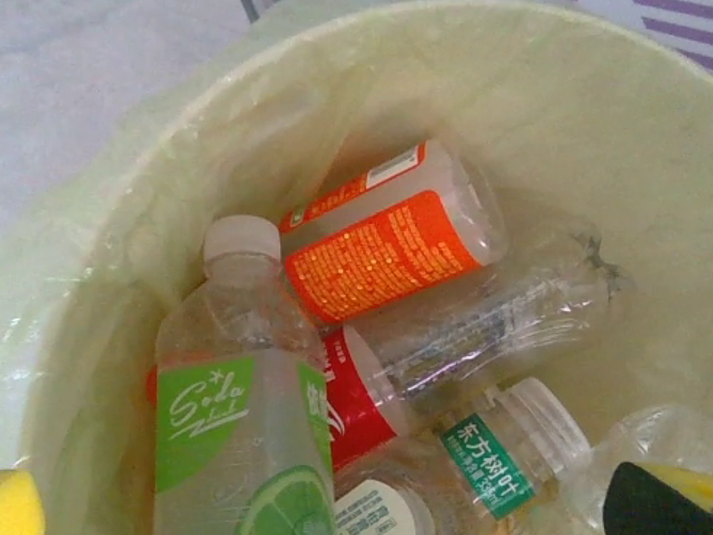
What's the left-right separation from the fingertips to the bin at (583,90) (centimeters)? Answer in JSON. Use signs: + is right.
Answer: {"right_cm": 9.2}
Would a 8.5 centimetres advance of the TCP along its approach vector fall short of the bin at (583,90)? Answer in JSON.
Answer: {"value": true}
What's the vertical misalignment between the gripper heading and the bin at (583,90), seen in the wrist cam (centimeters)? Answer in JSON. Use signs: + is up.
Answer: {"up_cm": 4.5}
